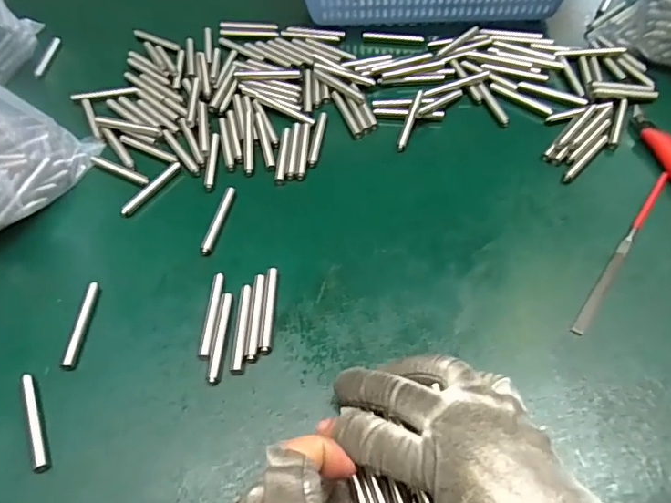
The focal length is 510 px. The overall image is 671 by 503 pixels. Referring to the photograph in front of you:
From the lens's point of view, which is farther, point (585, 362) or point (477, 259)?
point (477, 259)

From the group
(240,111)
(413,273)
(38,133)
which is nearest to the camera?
(413,273)

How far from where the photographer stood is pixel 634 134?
40.5 cm

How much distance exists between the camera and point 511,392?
0.255 metres

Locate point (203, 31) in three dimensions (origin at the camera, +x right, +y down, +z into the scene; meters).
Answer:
(-0.131, -0.219, 0.512)

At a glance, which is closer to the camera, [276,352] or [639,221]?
[276,352]

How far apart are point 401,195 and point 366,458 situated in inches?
8.05

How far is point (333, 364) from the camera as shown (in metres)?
0.303

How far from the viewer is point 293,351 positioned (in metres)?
0.309

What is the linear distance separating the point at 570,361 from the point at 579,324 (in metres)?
0.025

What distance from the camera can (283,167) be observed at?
0.396 meters

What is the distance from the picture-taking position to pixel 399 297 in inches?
12.90

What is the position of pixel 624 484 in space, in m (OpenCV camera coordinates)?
(0.146, 0.118, 0.256)

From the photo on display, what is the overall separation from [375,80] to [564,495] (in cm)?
35.1

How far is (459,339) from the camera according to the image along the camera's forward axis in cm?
30.9

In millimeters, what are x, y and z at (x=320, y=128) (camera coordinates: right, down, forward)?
(-12, -101, 421)

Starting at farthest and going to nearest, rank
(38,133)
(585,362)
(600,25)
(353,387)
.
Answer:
1. (600,25)
2. (38,133)
3. (585,362)
4. (353,387)

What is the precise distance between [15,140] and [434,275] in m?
0.313

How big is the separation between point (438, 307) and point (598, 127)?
0.210 m

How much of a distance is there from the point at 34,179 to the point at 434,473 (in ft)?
1.103

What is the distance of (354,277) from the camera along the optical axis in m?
0.338

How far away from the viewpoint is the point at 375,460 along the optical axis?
22.8 cm

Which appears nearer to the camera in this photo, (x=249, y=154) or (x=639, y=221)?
(x=639, y=221)
